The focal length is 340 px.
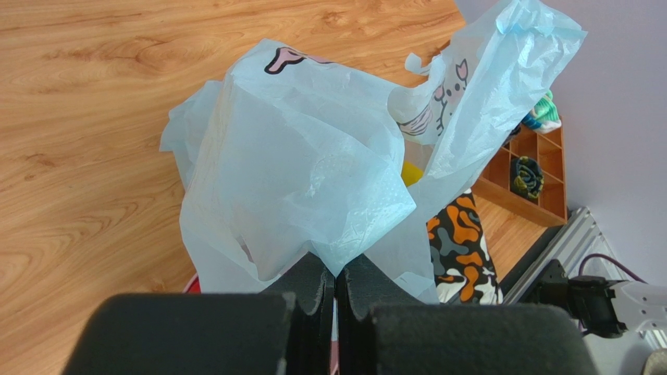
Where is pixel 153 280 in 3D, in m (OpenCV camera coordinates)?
(-0.198, 0.097, 0.362)

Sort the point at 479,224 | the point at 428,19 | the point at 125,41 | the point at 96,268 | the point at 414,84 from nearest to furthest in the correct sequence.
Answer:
1. the point at 96,268
2. the point at 125,41
3. the point at 479,224
4. the point at 414,84
5. the point at 428,19

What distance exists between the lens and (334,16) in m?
0.585

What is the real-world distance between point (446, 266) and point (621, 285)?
0.258m

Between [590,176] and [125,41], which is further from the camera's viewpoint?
[590,176]

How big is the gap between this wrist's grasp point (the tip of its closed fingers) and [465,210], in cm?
46.7

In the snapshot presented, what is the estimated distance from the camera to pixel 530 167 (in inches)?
25.14

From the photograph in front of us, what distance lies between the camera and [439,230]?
534mm

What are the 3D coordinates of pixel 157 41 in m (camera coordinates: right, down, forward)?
(-0.232, -0.191, 0.429)

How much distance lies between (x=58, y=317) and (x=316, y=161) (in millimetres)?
358

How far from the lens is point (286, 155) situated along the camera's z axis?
115mm

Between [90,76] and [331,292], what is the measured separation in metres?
0.442

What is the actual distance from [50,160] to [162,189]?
0.108 metres

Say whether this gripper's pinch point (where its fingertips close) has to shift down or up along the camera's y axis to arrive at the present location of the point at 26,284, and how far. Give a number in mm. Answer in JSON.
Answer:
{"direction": "down", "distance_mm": 69}

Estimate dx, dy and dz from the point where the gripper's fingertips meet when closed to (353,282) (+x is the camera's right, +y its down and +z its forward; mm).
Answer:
(5, 5, -61)

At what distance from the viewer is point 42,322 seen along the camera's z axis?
12.31 inches

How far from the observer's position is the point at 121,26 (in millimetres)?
413

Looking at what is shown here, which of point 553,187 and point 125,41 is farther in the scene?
point 553,187

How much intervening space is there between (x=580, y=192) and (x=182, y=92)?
879 millimetres

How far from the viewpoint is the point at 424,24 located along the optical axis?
2.281 feet

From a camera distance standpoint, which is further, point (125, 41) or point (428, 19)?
point (428, 19)

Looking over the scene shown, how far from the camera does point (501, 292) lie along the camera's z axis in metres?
0.606

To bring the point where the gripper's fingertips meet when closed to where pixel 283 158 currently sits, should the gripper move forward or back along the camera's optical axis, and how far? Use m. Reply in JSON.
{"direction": "back", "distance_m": 0.034}

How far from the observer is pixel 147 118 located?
40.0 centimetres

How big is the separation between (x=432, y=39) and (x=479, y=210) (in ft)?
1.183

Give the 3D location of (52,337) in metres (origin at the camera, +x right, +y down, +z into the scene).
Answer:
(-0.267, 0.137, 0.313)

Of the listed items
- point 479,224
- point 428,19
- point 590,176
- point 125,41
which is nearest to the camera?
point 125,41
